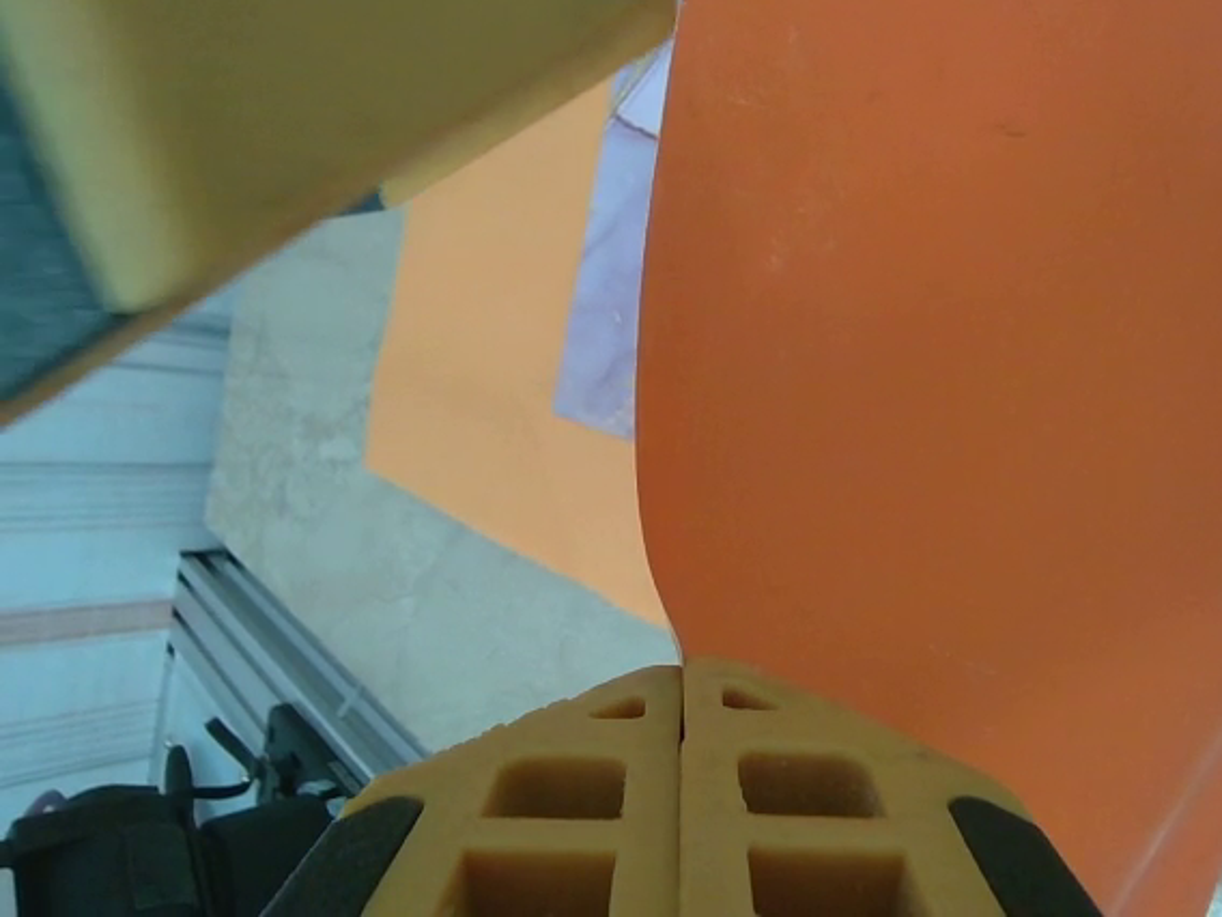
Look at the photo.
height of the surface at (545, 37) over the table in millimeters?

188 millimeters

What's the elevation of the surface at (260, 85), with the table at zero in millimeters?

202 millimeters

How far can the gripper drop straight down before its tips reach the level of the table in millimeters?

147 millimeters

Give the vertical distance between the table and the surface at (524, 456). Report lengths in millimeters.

0 millimeters

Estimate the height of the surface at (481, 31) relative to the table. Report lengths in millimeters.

191 millimeters

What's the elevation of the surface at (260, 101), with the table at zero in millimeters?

202 millimeters

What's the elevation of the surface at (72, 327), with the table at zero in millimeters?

208 millimeters

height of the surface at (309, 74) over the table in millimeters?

200 millimeters

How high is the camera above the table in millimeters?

217 millimeters

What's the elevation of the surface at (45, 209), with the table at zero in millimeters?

210 millimeters

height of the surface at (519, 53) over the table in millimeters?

189 millimeters

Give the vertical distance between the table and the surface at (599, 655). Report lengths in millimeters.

0 millimeters

